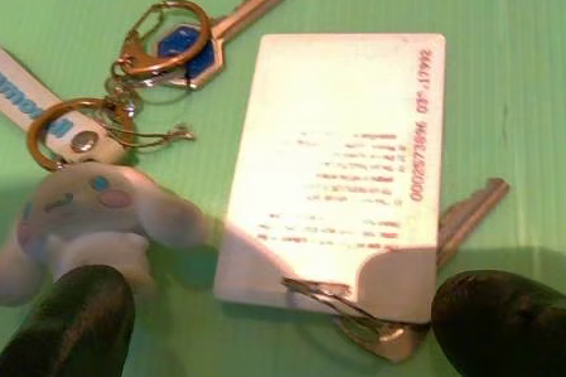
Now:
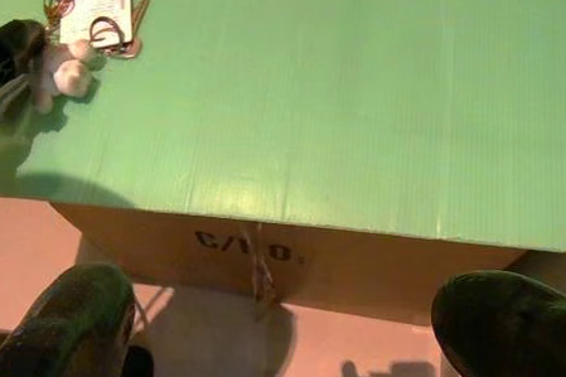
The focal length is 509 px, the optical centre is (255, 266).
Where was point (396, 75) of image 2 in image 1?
out of view
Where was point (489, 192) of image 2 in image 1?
out of view
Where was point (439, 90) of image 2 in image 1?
out of view
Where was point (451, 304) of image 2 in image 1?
on the gripper
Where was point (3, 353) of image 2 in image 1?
on the gripper
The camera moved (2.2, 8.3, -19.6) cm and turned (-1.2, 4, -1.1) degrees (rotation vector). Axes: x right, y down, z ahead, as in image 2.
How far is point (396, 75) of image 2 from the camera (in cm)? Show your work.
Same point in image 1: out of view, so can't triangulate
Depth by eye ≈ 32.1 cm
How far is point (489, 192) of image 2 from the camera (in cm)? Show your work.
Same point in image 1: out of view, so can't triangulate
Depth by eye ≈ 29.1 cm
